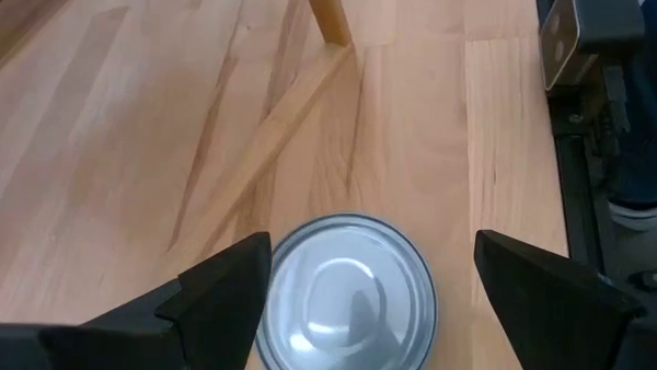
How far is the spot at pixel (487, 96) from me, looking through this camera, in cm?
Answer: 21.7
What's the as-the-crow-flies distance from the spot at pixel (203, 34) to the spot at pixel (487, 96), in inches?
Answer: 9.9
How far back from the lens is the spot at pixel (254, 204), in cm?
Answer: 23.3
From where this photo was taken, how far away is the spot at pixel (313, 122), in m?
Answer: 0.247
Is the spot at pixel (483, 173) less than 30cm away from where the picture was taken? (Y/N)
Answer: Y
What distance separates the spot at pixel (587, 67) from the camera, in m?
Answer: 0.171
